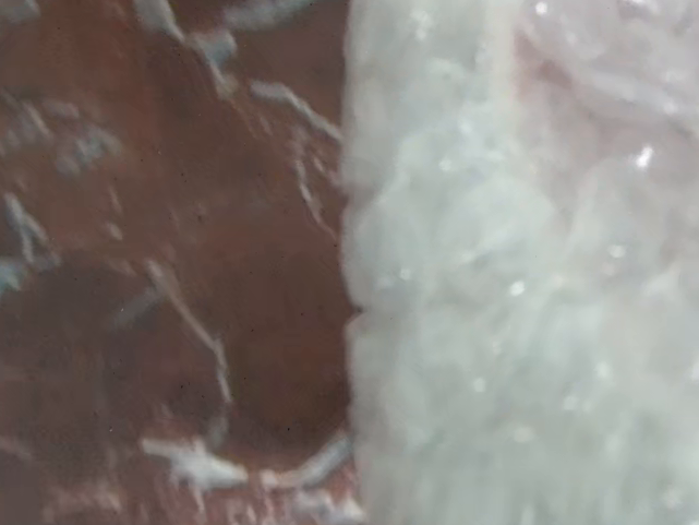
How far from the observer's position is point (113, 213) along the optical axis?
0.517 feet

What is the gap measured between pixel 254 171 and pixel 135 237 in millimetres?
25

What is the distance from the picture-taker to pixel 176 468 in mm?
158

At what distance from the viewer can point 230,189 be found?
0.502 ft

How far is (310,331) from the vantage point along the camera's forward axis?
5.97 inches

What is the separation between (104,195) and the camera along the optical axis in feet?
0.52

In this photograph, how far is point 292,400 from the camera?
153mm

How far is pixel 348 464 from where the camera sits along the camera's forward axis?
152 mm

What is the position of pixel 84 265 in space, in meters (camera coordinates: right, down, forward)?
(-0.049, -0.001, 0.159)

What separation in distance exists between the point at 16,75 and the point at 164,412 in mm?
68

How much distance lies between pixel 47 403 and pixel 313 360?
0.05 m

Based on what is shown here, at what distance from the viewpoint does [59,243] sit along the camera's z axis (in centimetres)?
16.0

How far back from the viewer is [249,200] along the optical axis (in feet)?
0.50

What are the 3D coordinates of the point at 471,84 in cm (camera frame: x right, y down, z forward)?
(1.0, -1.4, 6.0)

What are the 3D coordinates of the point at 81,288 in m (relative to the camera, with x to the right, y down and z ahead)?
(-0.049, 0.003, 0.159)
